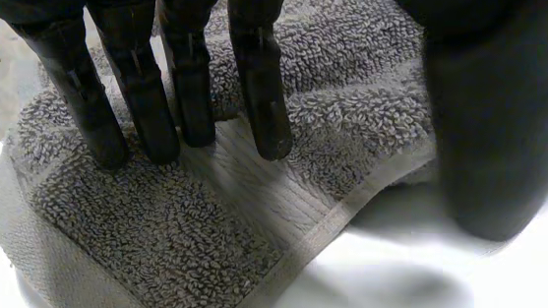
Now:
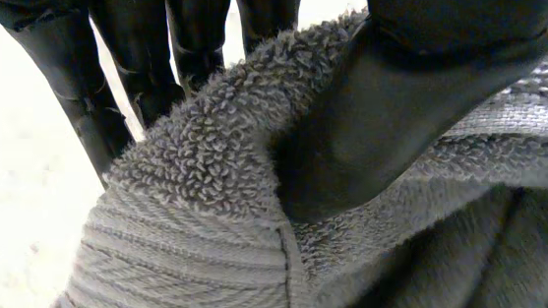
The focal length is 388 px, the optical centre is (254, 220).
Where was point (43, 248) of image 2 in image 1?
[8, 60]
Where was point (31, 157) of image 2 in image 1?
out of view
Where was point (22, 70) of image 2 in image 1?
out of view
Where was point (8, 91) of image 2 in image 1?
out of view
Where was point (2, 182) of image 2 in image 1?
out of view
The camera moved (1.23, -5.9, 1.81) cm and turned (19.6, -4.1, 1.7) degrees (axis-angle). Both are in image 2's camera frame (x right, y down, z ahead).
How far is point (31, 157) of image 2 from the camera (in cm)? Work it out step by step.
Same point in image 1: out of view, so can't triangulate
Depth by eye ~ 56.2 cm
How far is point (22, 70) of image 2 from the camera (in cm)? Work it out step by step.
Same point in image 1: out of view, so can't triangulate
Depth by eye ~ 55.3 cm
